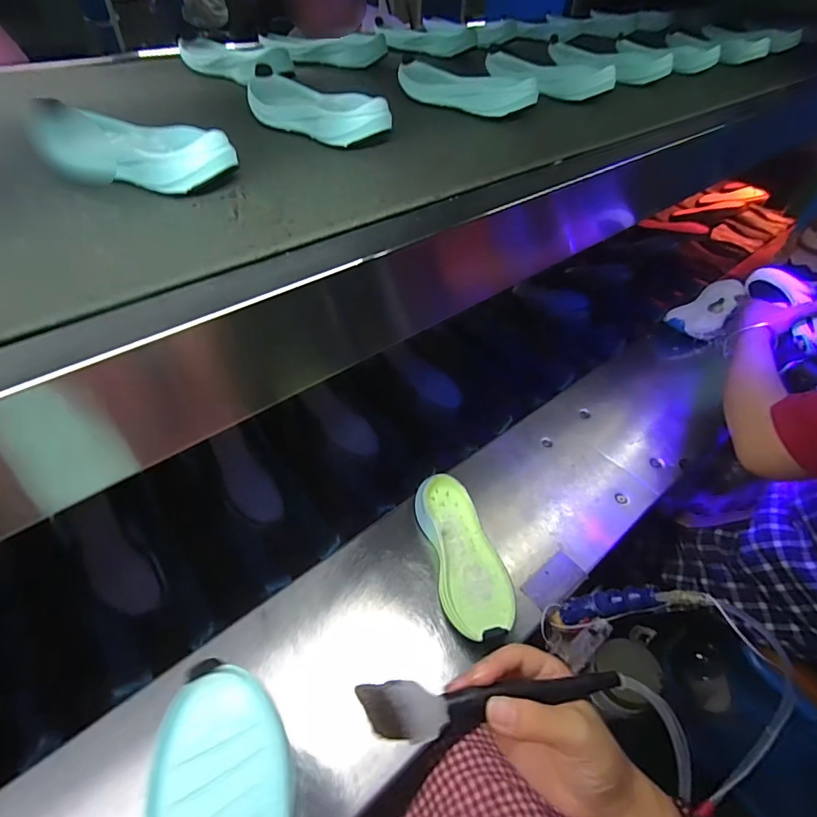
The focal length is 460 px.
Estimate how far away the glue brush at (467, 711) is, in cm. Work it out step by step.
Edges: (356, 698), (619, 686)
Real size parallel to the image plane ≈ 15.7 cm
Apparent size = √((619 - 356)² + (698 - 686)²) = 263 px
Depth = focal length · real size / apparent size = 460 · 15.7 / 263 = 27.5 cm
